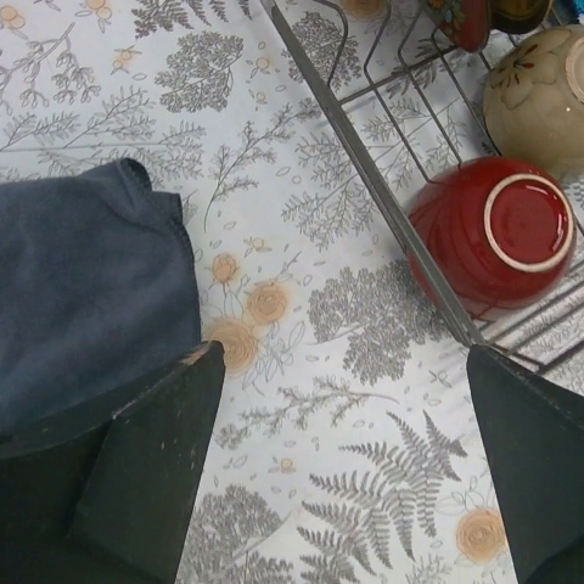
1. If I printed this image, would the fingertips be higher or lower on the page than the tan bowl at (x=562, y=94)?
In the image, the fingertips appear lower than the tan bowl at (x=562, y=94).
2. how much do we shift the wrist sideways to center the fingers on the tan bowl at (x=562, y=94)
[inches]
Around 5.4 inches right.
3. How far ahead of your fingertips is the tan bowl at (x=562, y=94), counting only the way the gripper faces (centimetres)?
21.4 centimetres more.
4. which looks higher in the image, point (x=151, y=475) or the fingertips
In the image, the fingertips appear higher than point (x=151, y=475).
